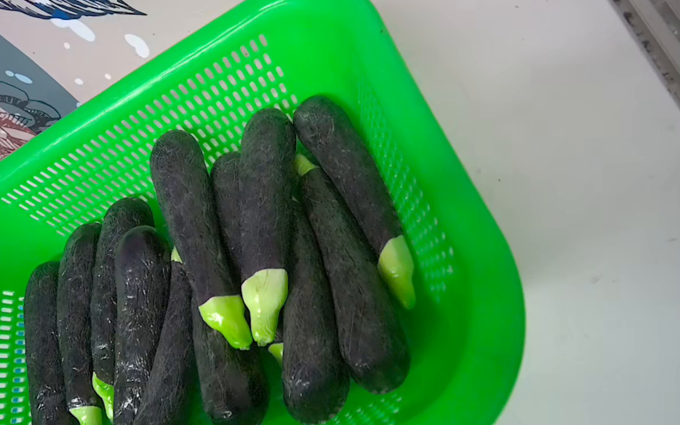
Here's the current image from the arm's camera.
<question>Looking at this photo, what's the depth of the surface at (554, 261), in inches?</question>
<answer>9.3 inches</answer>
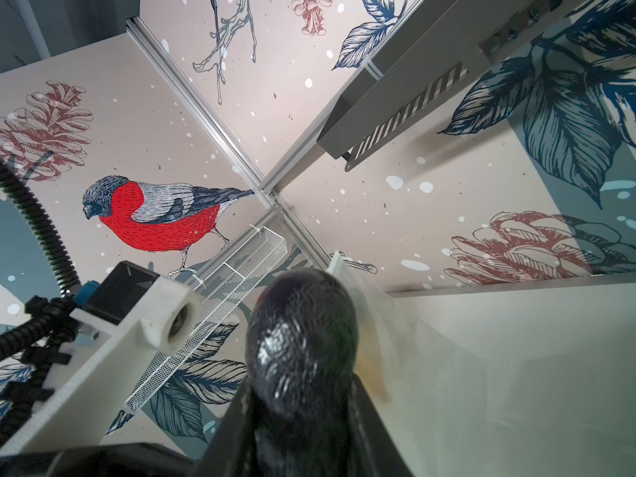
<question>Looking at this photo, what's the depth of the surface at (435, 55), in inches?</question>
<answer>9.4 inches</answer>
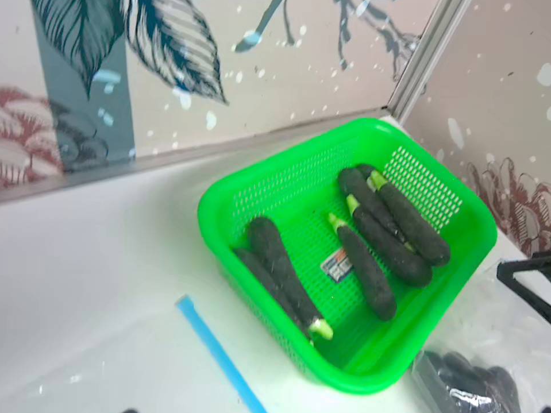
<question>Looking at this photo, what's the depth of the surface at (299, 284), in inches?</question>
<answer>18.0 inches</answer>
